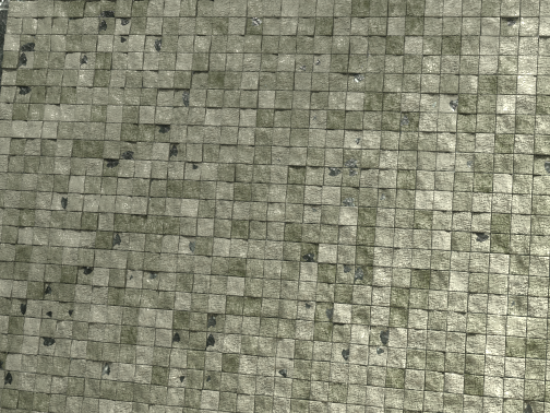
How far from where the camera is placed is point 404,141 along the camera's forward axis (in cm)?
100

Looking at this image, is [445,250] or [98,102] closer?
[445,250]

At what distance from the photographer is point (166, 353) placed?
42.8 inches

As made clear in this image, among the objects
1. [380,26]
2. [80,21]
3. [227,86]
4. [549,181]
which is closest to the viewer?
[549,181]

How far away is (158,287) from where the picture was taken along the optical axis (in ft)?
3.59

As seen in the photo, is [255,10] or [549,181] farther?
[255,10]

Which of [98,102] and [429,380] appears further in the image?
[98,102]

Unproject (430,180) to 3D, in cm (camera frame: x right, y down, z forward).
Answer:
(16, -3, 98)

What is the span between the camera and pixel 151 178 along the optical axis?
111 centimetres

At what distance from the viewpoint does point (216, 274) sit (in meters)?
1.07

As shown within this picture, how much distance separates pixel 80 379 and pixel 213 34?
16.2 inches

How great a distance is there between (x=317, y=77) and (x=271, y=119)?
69mm

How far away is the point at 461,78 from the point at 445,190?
4.7 inches

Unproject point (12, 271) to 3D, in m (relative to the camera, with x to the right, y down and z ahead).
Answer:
(-0.30, 0.07, 1.17)

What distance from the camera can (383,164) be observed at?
3.29ft

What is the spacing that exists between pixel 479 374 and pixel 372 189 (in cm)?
22

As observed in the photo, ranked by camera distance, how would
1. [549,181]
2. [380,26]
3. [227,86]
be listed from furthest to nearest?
[227,86] > [380,26] > [549,181]

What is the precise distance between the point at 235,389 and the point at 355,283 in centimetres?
17

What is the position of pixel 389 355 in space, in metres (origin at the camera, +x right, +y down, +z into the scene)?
(0.12, 0.15, 0.99)

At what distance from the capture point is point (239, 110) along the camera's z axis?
107 centimetres

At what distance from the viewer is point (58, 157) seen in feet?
3.78

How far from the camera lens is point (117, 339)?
1111 millimetres
